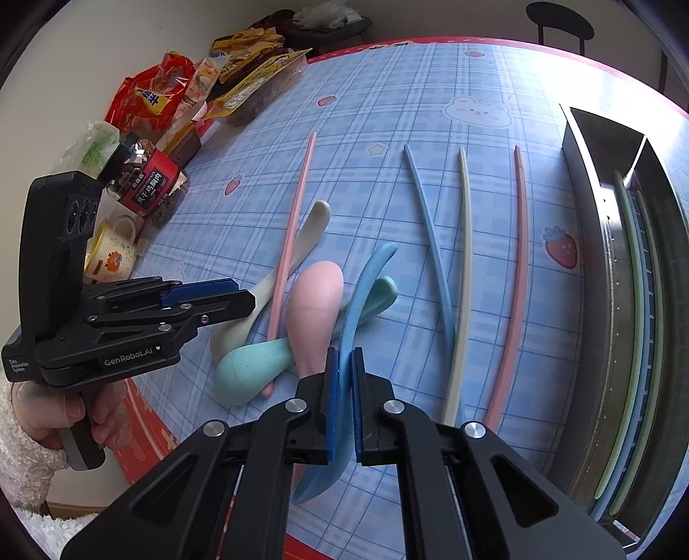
**Question:** Looking at this photo, is the surface at column 250, row 280 or the surface at column 191, row 267 farther from where the picture was taken? Answer in a sentence.
**Answer:** The surface at column 191, row 267 is further away.

**Question:** Need to know how much deeper the surface at column 209, row 272 is than the surface at column 442, row 138. Tell me briefly.
**Answer:** About 4.9 centimetres.

**Question:** Check if the surface at column 382, row 312 is closer to camera than the surface at column 342, row 94. Write 1 for yes and 0 for no.
**Answer:** 1

**Question:** the surface at column 314, row 70 further than 70 centimetres from cam
Write 1 for yes and 0 for no.
**Answer:** 0

**Question:** For the log: distance between the surface at column 382, row 312 and the surface at column 442, row 138? Tell me briefly.
**Answer:** Around 15.4 centimetres.

